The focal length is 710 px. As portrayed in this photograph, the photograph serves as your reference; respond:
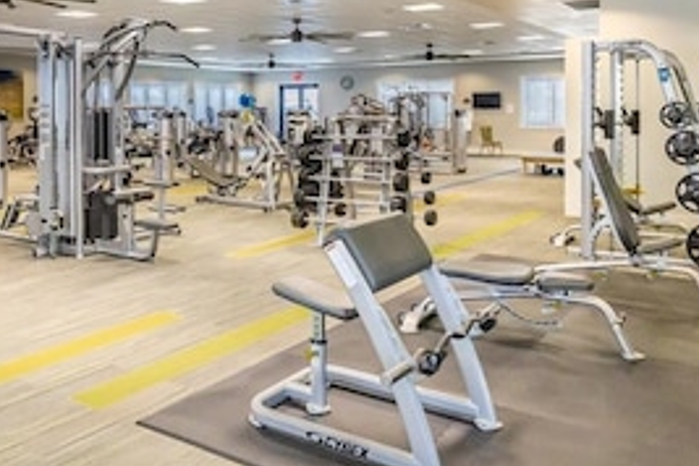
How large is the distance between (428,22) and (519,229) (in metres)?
5.56

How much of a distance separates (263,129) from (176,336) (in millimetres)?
6113

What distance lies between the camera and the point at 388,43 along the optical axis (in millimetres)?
15824

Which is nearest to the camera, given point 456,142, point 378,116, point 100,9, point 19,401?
point 19,401

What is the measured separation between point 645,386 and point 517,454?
43.9 inches

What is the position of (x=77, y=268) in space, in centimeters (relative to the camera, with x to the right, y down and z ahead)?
(-225, 28, 568)

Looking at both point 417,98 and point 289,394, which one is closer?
point 289,394

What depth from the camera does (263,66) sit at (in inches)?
844

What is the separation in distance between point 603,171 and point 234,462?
142 inches

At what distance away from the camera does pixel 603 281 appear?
6006 mm

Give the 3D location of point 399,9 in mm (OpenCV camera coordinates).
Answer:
(714, -3435, 10682)

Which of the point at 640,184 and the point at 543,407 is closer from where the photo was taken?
the point at 543,407

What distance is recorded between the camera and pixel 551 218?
9.19 metres

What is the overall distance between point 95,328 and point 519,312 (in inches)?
106

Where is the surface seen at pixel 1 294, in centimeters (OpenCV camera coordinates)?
(-247, 43, 483)

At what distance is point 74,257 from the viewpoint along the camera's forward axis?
19.9ft

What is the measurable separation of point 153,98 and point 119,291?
17.6m

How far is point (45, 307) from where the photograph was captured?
4.56 m

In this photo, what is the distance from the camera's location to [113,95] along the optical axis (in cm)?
620

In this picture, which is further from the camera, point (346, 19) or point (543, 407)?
point (346, 19)

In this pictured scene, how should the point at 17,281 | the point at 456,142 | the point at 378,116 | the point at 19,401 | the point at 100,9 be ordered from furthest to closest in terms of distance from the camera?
1. the point at 456,142
2. the point at 100,9
3. the point at 378,116
4. the point at 17,281
5. the point at 19,401

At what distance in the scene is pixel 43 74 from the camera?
5753mm

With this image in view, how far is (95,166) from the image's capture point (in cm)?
606
